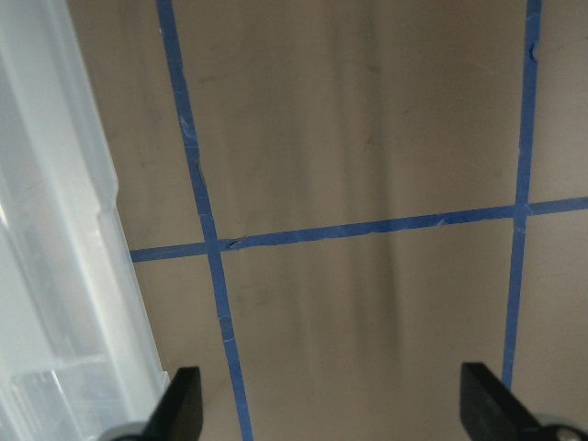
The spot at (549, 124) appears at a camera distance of 12.0 in.
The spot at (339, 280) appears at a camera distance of 13.4 in.
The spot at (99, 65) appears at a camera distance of 10.9 in.
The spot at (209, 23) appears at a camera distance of 10.7 in.
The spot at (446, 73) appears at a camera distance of 11.4 in.
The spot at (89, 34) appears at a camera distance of 10.6 in.
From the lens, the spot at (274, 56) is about 11.1 in away.
